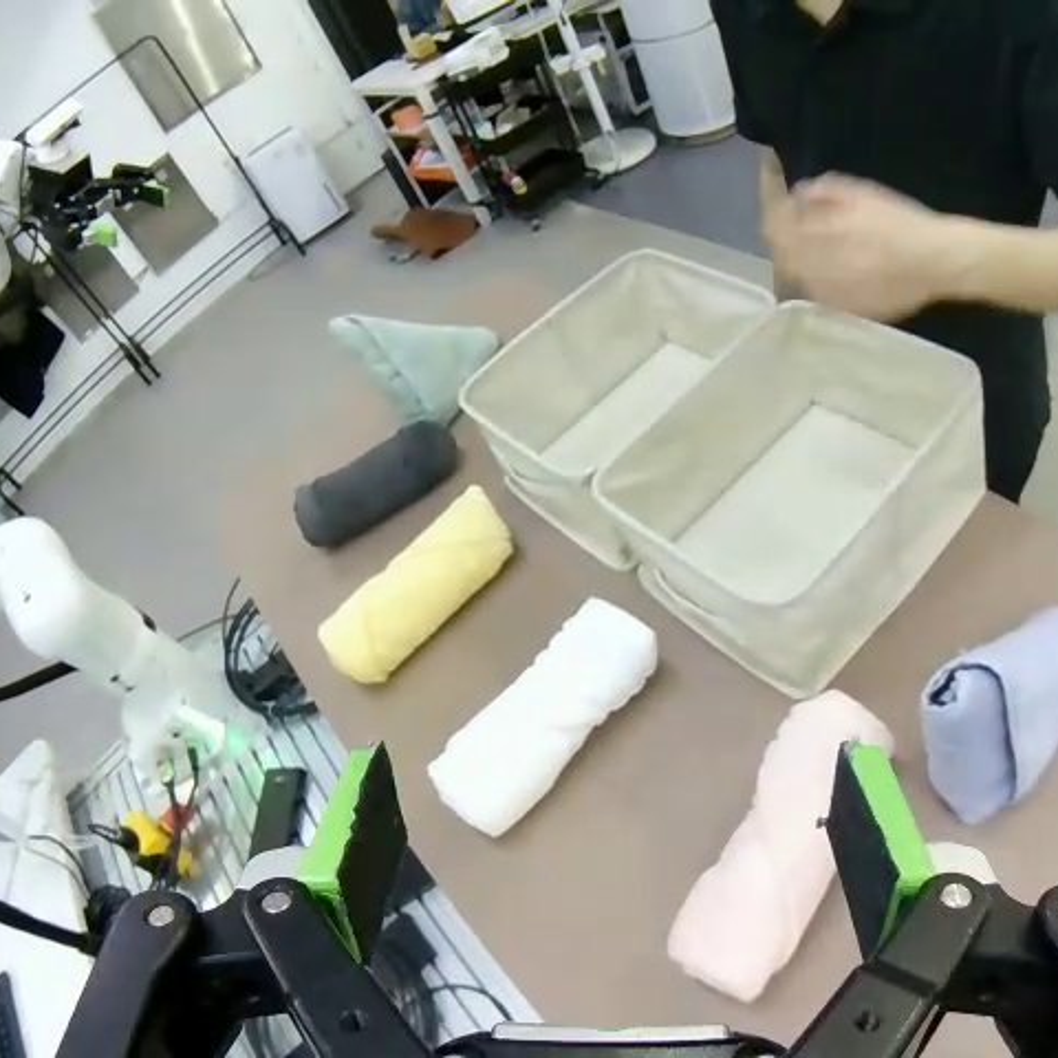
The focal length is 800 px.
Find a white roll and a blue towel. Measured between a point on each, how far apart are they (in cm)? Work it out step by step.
White roll: pixel (505, 759), depth ≈ 61.6 cm
Blue towel: pixel (1001, 706), depth ≈ 43.1 cm
Gap in the image plane ≈ 32.2 cm
Depth gap = 61.6 − 43.1 = 18.5 cm
Total distance = √(gap in the image plane² + depth gap²) = √(32.2² + 18.5²) = 37.1 cm
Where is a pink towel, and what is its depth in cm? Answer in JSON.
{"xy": [746, 913], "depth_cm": 48.7}
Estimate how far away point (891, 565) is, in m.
0.608
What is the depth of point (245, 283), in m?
3.974
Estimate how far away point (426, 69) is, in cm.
265.8
